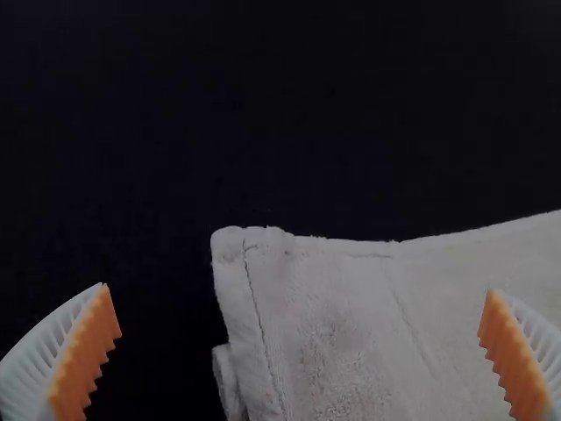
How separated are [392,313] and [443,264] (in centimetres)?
4.3

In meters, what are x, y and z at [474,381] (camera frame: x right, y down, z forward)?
(0.080, 0.075, 0.200)

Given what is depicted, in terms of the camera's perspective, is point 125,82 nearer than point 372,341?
No

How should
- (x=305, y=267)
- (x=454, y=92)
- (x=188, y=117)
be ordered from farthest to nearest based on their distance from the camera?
(x=454, y=92) → (x=188, y=117) → (x=305, y=267)

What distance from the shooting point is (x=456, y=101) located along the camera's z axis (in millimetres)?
313

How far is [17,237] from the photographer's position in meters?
0.20

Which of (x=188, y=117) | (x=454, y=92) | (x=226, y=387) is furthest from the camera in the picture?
(x=454, y=92)

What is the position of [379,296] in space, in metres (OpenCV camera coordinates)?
(0.035, 0.035, 0.215)

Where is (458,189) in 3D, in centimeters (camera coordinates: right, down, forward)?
(9.1, -1.8, 26.9)

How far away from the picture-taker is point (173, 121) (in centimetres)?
25.4

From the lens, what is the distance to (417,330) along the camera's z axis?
209mm

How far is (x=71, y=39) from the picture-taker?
0.909 feet

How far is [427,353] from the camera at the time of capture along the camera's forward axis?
20.4cm

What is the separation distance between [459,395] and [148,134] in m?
0.20

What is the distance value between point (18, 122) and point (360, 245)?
208 mm

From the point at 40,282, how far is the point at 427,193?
20.8 cm

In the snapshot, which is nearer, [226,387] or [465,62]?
[226,387]

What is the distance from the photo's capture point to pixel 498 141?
0.30 m

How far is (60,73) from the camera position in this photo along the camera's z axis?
0.26 meters

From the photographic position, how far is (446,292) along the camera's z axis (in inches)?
8.85

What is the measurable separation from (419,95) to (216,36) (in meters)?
0.14

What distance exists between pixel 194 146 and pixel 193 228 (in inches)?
1.96

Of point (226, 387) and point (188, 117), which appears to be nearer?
point (226, 387)
